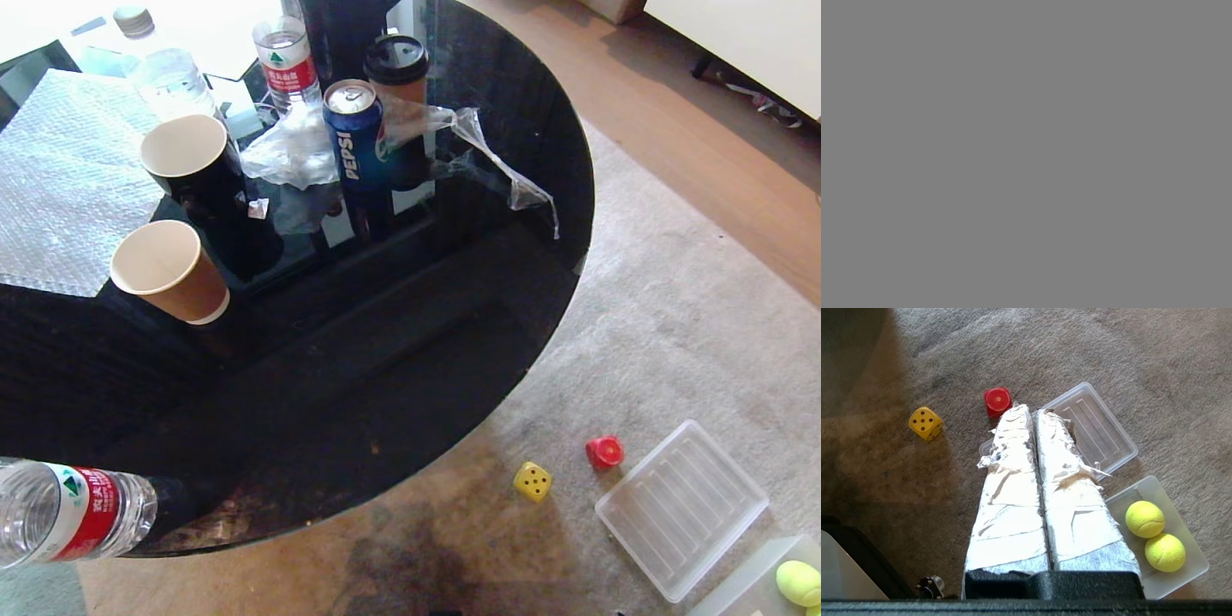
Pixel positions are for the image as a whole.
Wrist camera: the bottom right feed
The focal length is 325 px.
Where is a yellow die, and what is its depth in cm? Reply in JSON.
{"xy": [926, 424], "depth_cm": 61.4}
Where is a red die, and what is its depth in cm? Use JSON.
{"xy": [998, 401], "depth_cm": 62.6}
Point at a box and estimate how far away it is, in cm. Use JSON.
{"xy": [1189, 565], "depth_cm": 55.6}
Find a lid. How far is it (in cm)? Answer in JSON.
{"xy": [1104, 430], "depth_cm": 65.7}
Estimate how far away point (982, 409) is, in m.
0.674
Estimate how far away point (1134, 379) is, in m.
0.689
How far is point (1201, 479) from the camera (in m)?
0.643
